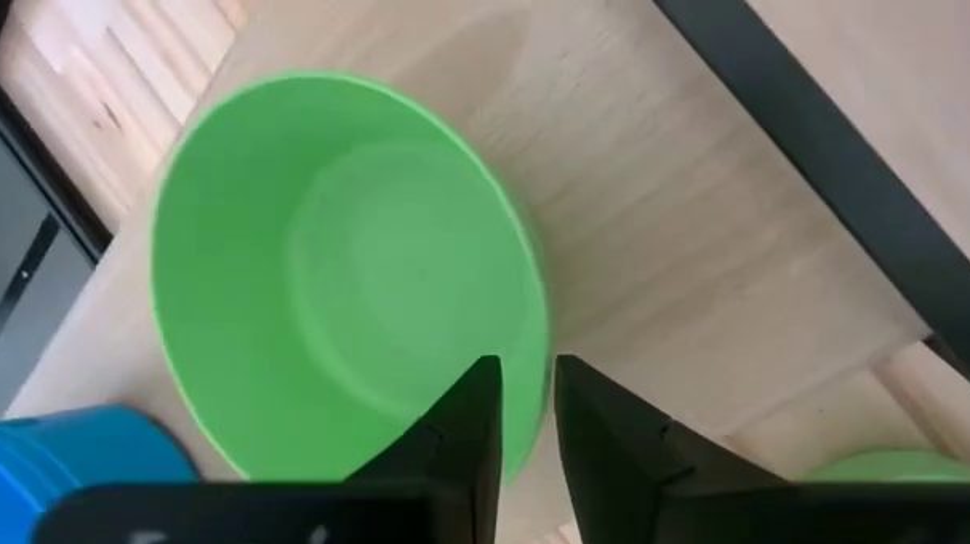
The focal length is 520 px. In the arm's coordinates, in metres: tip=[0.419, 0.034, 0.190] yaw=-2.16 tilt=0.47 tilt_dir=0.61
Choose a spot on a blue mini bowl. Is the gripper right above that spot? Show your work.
Blue mini bowl: pixel (44, 456)
Where the gripper would land: (589, 331)
Error right in the image ≈ -0.187 m
Error up in the image ≈ -0.054 m
Image right, in the arm's axes = (cos(yaw), sin(yaw)) = (cos(-2.16), sin(-2.16)) = (-0.556, -0.831)
Image up, in the arm's axes = (-sin(yaw), cos(yaw)) = (0.831, -0.556)
Move = error right × image right + error up × image up = -0.187 × (-0.556, -0.831) + (-0.054) × (0.831, -0.556) = (0.059, 0.185) m
Target = tip + move = (0.419, 0.034) + (0.059, 0.185) = (0.478, 0.219) m
Distance to move = √(0.059² + 0.185²) = 0.194 m
Lined up (within 0.02 m)? 0.194 ≥ 0.02, so no
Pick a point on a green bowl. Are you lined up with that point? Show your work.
Green bowl: pixel (346, 272)
Where the gripper would land: (589, 331)
Error right in the image ≈ -0.076 m
Error up in the image ≈ 0.014 m
Image right, in the arm's axes = (cos(yaw), sin(yaw)) = (cos(-2.16), sin(-2.16)) = (-0.556, -0.831)
Image up, in the arm's axes = (-sin(yaw), cos(yaw)) = (0.831, -0.556)
Move = error right × image right + error up × image up = -0.076 × (-0.556, -0.831) + 0.014 × (0.831, -0.556) = (0.054, 0.055) m
Target = tip + move = (0.419, 0.034) + (0.054, 0.055) = (0.473, 0.089) m
Distance to move = √(0.054² + 0.055²) = 0.077 m
Lined up (within 0.02 m)? 0.077 ≥ 0.02, so no
